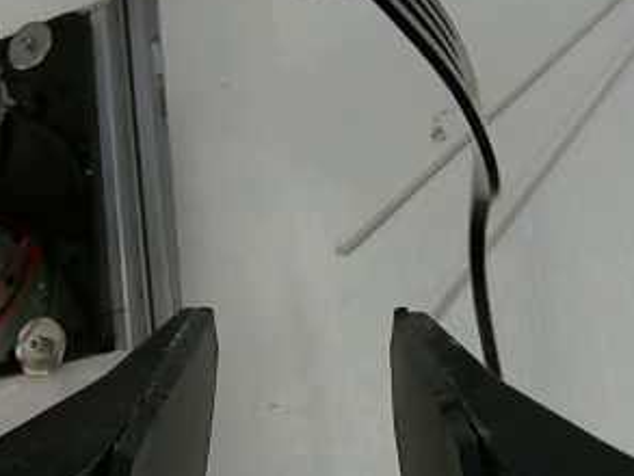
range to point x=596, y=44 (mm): 375
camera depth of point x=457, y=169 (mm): 383
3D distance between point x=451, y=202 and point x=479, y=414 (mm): 291
